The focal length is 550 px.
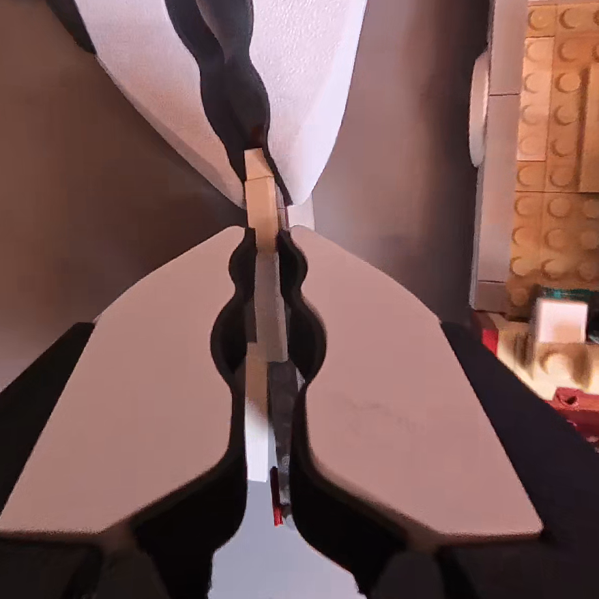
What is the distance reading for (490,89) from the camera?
0.466 ft

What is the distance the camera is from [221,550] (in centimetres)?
20.4

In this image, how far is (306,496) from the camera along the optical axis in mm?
73

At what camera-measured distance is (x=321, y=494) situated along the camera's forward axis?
7.1cm

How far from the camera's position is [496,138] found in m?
0.14

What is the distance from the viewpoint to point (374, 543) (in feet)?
0.23
